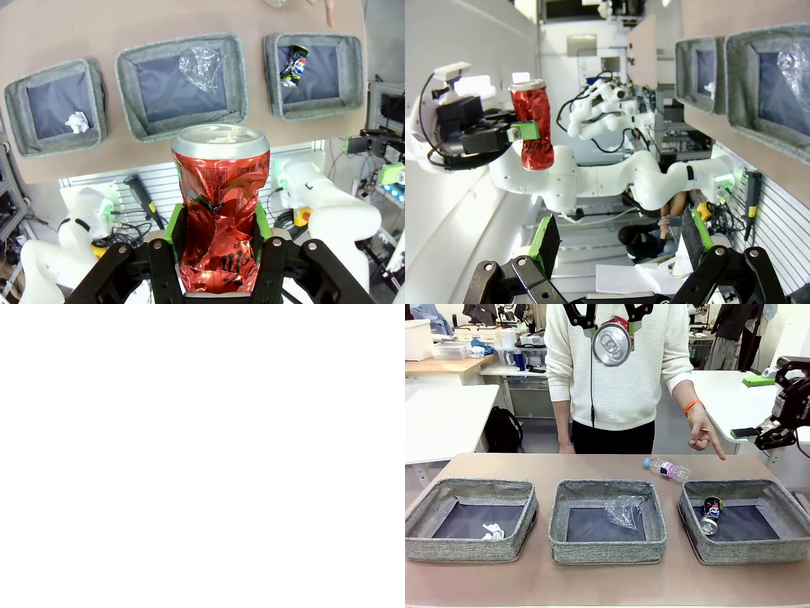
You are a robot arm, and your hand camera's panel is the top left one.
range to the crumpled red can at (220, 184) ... 0.104 metres.
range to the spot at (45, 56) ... 0.484 metres.
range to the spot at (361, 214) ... 0.501 metres.
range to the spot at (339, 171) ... 1.789 metres.
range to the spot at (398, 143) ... 0.251 metres.
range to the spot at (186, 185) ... 0.116 metres.
